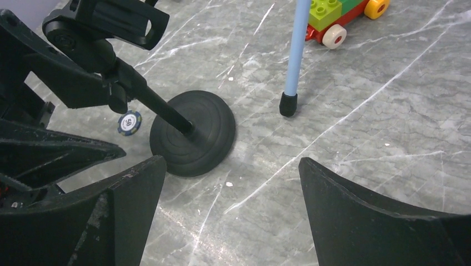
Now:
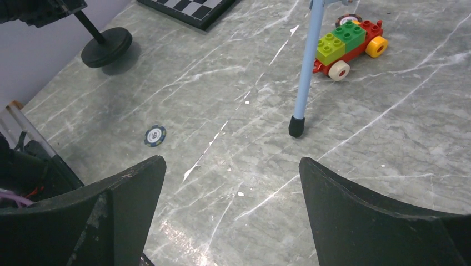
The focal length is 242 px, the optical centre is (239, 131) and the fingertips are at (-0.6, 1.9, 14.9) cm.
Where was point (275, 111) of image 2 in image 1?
[263, 88]
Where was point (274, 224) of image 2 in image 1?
[268, 216]
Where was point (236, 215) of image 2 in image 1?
[226, 208]
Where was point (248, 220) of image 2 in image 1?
[239, 213]
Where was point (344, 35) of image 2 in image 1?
out of view
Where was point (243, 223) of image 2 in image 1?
[233, 216]
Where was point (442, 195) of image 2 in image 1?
[454, 175]
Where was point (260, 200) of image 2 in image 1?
[251, 190]
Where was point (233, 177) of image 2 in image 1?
[219, 166]
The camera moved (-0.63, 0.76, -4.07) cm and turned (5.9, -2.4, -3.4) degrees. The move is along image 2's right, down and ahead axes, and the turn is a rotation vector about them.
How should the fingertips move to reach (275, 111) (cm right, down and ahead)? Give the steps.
Same point in image 1: (263, 88)
Lens distortion: small
Without the rotation = (263, 88) rotated by (-5.9, 2.4, 3.4) degrees = (275, 115)
Shift in y = 115 - 111 = 4 px, too small to triangulate
Estimated depth: about 35.3 cm
Right of the camera = (x - centre x) * depth / focal length = (275 - 239) * 35.3 / 242 = 5.3 cm
Down from the camera = (y - centre y) * depth / focal length = (111 - 131) * 35.3 / 242 = -2.9 cm
From the fingertips = (right, down, depth) - fingertips = (5.3, -2.9, 35.3) - (-0.6, 1.9, 14.9) = (5.9, -4.8, 20.4) cm
Between the fingers? no
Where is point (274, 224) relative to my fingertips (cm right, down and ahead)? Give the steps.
Same point in image 1: (268, 216)
Lens distortion: small
Without the rotation = (268, 216) rotated by (-5.9, 2.4, 3.4) degrees = (274, 248)
Shift in y = 248 - 224 = 24 px
Pixels from centre = 248 - 131 = 117 px
Depth = (focal length * move down - pixels from centre * move ahead) / shift = (242 * 0.76 - 117 * (-4.07)) / 24 = (183.92 - (-476.19)) / 24 = 660.11 / 24 = 27.5 cm
Right of the camera = (x - centre x) * depth / focal length = (274 - 239) * 27.5 / 242 = 4.0 cm
Down from the camera = (y - centre y) * depth / focal length = (224 - 131) * 27.5 / 242 = 10.6 cm
From the fingertips = (right, down, depth) - fingertips = (4.0, 10.6, 27.5) - (-0.6, 1.9, 14.9) = (4.6, 8.7, 12.6) cm
Between the fingers? no
